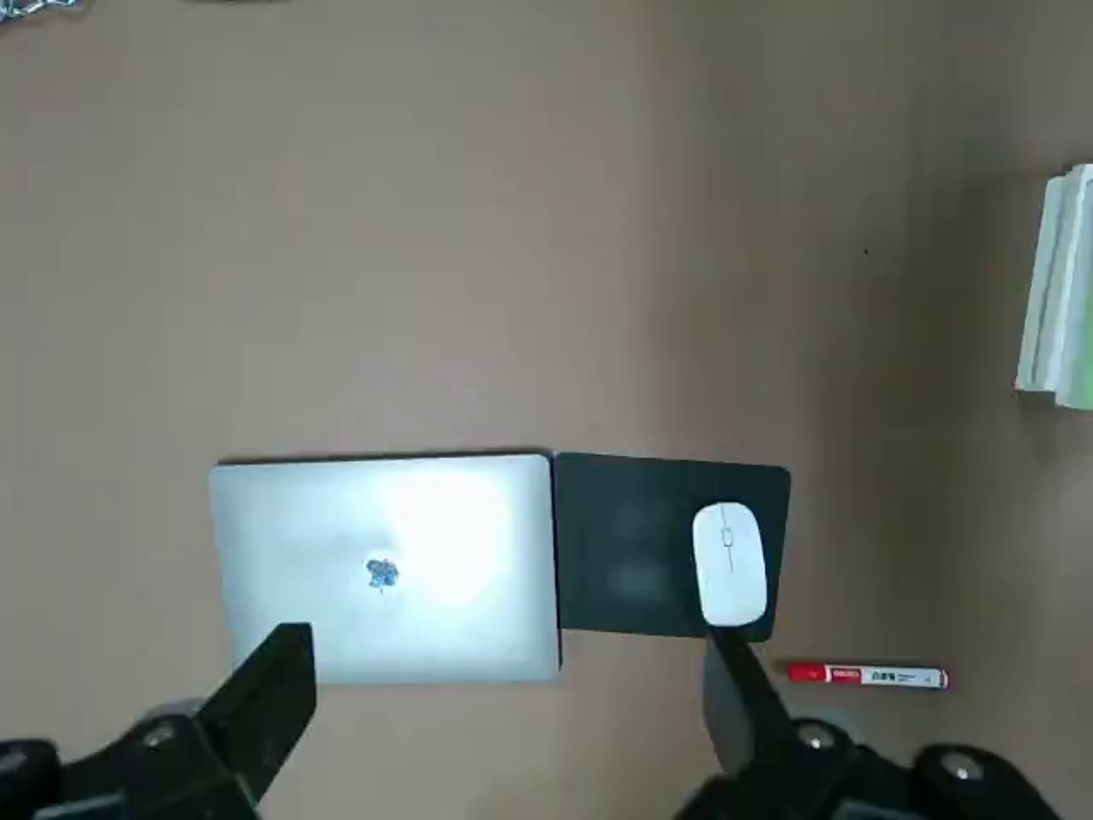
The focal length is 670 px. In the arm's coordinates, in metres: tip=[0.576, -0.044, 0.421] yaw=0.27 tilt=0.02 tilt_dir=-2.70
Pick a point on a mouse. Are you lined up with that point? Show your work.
Mouse: pixel (730, 564)
Going straight down, the gripper lands at: (557, 414)
Offset right in the picture ≈ 0.147 m
Offset up in the picture ≈ -0.127 m
Picture right, in the arm's axes = (cos(yaw), sin(yaw)) = (cos(0.27), sin(0.27)) = (0.964, 0.267)
Picture up, in the arm's axes = (-sin(yaw), cos(yaw)) = (-0.267, 0.964)
Move = offset right × picture right + offset up × picture up = 0.147 × (0.964, 0.267) + (-0.127) × (-0.267, 0.964) = (0.176, -0.083) m
Target = tip + move = (0.576, -0.044) + (0.176, -0.083) = (0.752, -0.127) m
Length of the move = √(0.176² + (-0.083)²) = 0.195 m
Lined up (within 0.02 m)? 0.195 ≥ 0.02, so no
